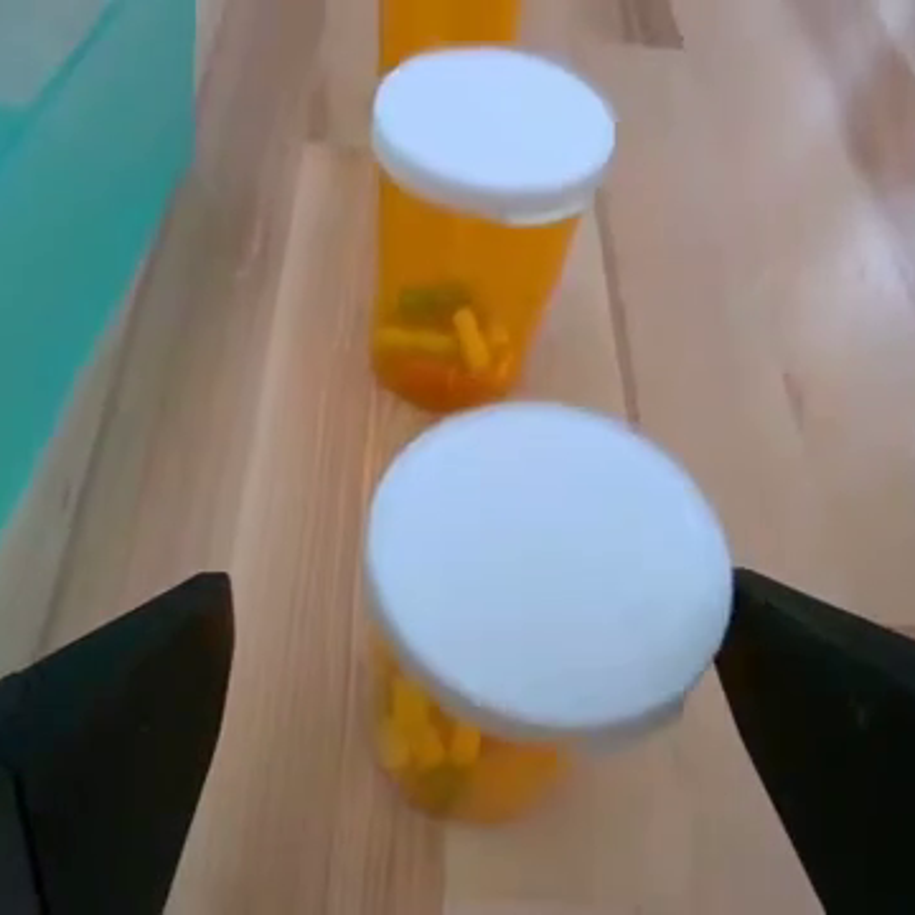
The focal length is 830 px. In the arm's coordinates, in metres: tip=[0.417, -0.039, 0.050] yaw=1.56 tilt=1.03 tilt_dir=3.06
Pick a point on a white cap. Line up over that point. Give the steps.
White cap: pixel (547, 562)
Going straight down, the gripper lands at: (482, 611)
Offset right in the image ≈ 0.006 m
Offset up in the image ≈ -0.001 m
Image right, in the arm's axes = (cos(yaw), sin(yaw)) = (cos(1.56), sin(1.56)) = (0.011, 1.000)
Image up, in the arm's axes = (-sin(yaw), cos(yaw)) = (-1.000, 0.011)
Move = offset right × image right + offset up × image up = 0.006 × (0.011, 1.000) + (-0.001) × (-1.000, 0.011) = (0.001, 0.006) m
Target = tip + move = (0.417, -0.039) + (0.001, 0.006) = (0.418, -0.033) m
Distance to move = √(0.001² + 0.006²) = 0.006 m
Lined up before moving (within 0.02 m)? 0.006 < 0.02, so yes
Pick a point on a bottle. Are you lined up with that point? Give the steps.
Bottle: pixel (491, 125)
Going straight down, the gripper lands at: (482, 611)
Offset right in the image ≈ 0.004 m
Offset up in the image ≈ 0.087 m
Image right, in the arm's axes = (cos(yaw), sin(yaw)) = (cos(1.56), sin(1.56)) = (0.011, 1.000)
Image up, in the arm's axes = (-sin(yaw), cos(yaw)) = (-1.000, 0.011)
Move = offset right × image right + offset up × image up = 0.004 × (0.011, 1.000) + 0.087 × (-1.000, 0.011) = (-0.087, 0.005) m
Target = tip + move = (0.417, -0.039) + (-0.087, 0.005) = (0.330, -0.034) m
Distance to move = √((-0.087)² + 0.005²) = 0.087 m
Lined up (within 0.02 m)? 0.087 ≥ 0.02, so no
